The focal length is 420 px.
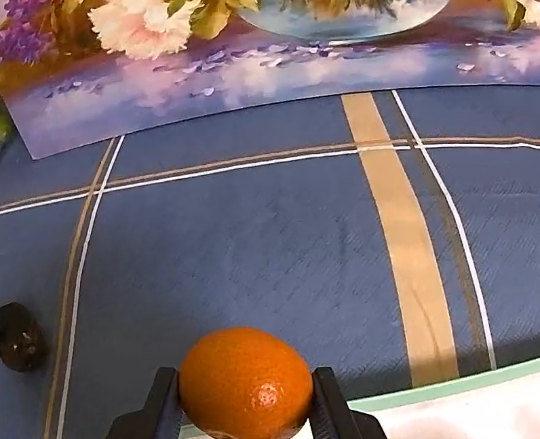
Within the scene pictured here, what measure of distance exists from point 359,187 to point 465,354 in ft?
0.387

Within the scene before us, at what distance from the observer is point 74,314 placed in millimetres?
229

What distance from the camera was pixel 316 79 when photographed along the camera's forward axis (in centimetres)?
31.4

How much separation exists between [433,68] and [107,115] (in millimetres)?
270

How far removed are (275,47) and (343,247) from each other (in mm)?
166

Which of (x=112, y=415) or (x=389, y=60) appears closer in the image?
(x=112, y=415)

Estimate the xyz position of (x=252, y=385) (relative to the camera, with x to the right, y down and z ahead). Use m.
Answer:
(-0.004, 0.040, 0.094)

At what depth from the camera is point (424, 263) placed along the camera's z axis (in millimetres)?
212

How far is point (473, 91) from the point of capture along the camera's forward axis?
1.014ft

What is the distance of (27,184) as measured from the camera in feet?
1.062

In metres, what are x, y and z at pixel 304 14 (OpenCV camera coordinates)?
(0.027, -0.153, 0.282)

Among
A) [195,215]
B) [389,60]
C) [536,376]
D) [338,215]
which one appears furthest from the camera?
[389,60]

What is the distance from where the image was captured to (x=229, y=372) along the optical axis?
0.096 m

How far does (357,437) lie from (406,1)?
30.0 centimetres

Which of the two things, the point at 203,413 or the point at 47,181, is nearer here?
the point at 203,413

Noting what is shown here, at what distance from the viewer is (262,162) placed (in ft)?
0.928

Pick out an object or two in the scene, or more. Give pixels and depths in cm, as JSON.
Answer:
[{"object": "orange", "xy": [246, 385], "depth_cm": 9.4}, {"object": "white tray", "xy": [479, 416], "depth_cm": 16.0}]

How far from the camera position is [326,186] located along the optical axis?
25.8 cm
